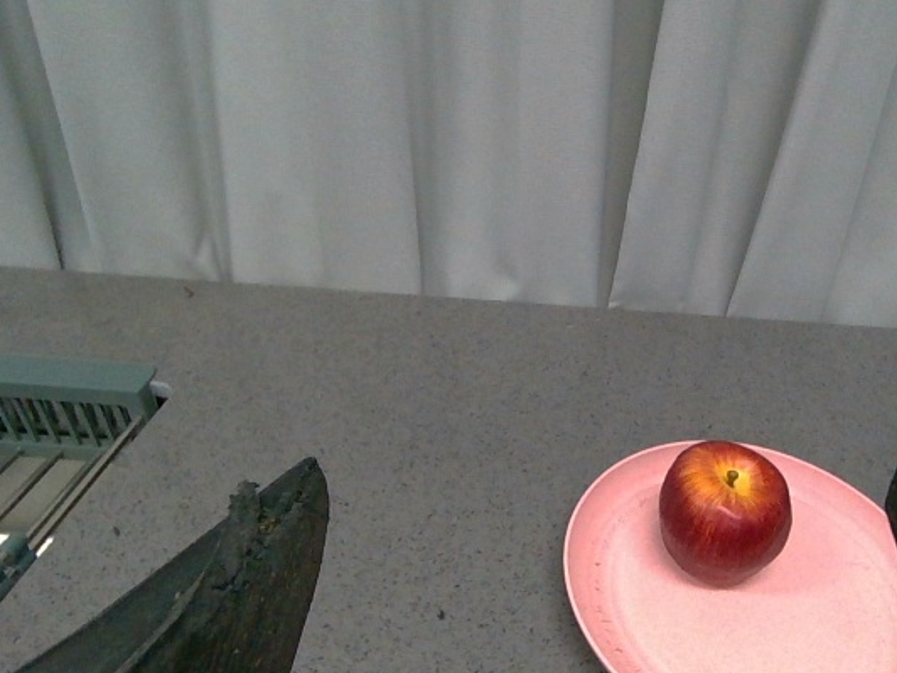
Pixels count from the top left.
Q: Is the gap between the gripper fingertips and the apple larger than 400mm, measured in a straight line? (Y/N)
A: N.
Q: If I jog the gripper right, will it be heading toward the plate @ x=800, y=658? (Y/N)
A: Y.
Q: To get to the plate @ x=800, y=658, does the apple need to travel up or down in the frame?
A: Down.
